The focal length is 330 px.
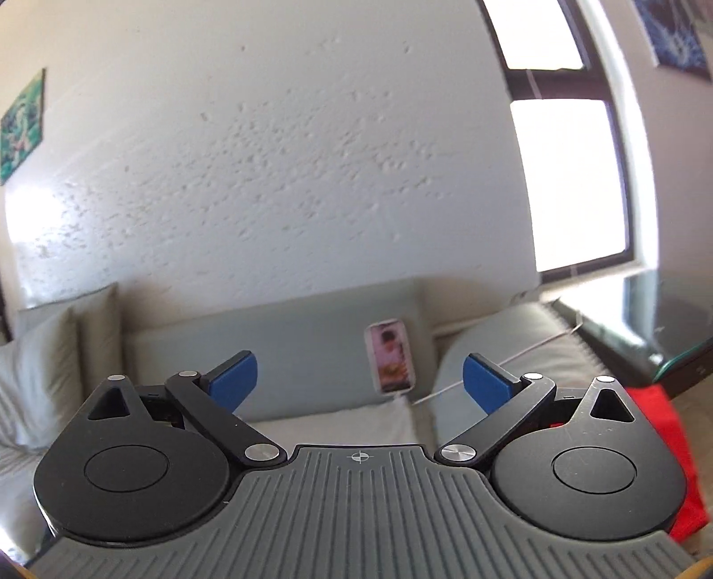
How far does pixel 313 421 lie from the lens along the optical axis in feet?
2.26

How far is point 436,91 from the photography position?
77.3cm

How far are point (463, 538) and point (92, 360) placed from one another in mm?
1115

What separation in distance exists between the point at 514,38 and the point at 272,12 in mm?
777

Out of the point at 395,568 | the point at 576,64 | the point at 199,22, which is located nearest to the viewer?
the point at 395,568

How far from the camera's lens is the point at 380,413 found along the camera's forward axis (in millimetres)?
669

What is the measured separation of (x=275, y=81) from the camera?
77.8cm

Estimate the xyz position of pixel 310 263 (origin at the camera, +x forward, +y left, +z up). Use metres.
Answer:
(0.877, 0.146, 0.050)

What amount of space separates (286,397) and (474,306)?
549 mm

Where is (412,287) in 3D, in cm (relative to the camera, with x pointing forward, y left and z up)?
(78.3, -11.1, -1.2)

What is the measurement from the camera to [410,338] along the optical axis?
74.7cm

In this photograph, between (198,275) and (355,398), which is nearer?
(355,398)

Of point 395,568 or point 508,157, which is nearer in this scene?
point 395,568

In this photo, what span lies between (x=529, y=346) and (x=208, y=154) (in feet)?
3.09

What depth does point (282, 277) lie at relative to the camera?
0.89 metres

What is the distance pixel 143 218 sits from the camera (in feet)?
2.85

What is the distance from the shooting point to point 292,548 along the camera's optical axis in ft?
0.12

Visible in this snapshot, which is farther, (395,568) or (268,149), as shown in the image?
(268,149)

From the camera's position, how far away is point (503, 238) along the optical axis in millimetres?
845

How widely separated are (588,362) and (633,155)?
2.787 ft

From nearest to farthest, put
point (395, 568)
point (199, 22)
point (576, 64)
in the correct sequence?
point (395, 568), point (199, 22), point (576, 64)

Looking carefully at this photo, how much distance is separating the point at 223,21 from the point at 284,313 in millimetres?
932

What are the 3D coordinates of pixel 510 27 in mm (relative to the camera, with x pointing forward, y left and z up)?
(789, -487, 854)
